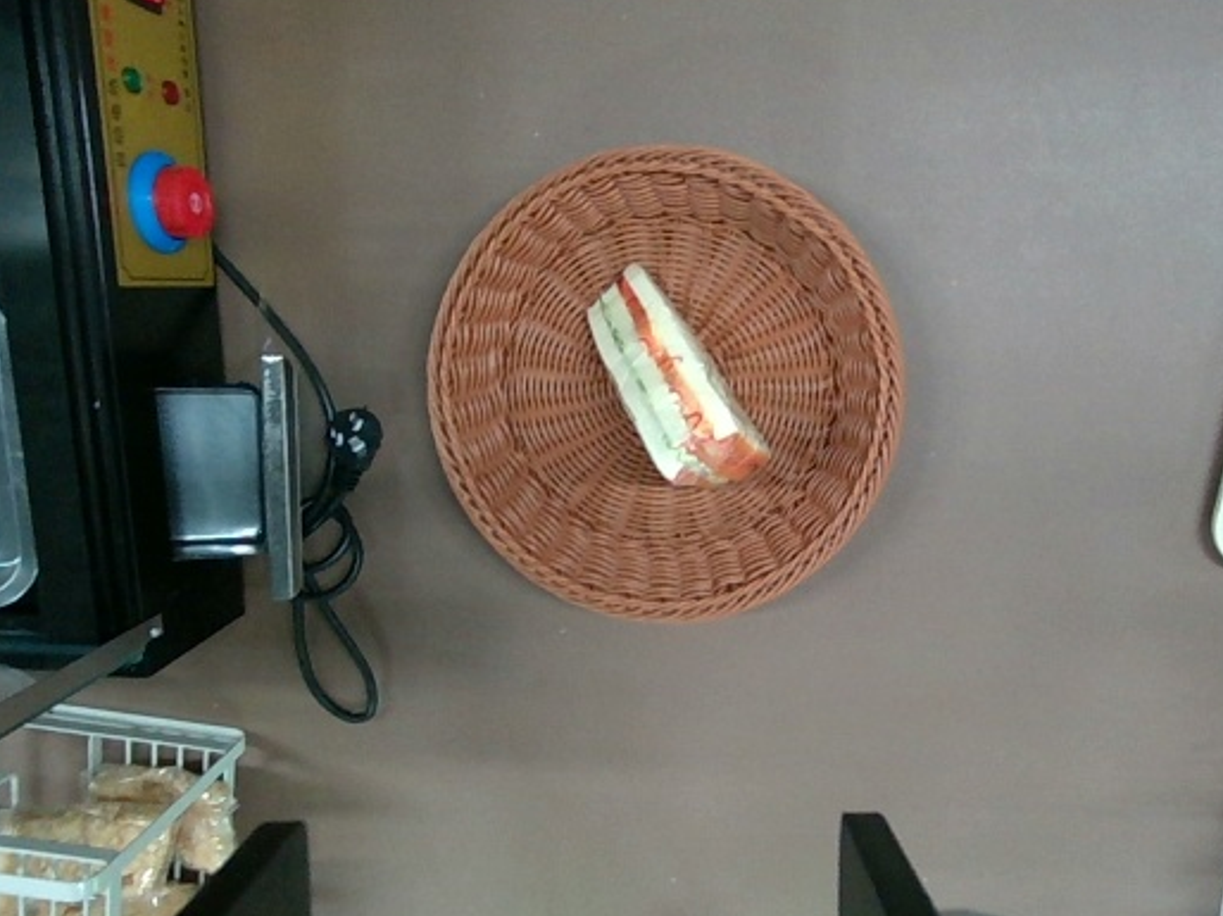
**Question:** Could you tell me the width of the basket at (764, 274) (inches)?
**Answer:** 11.5 in.

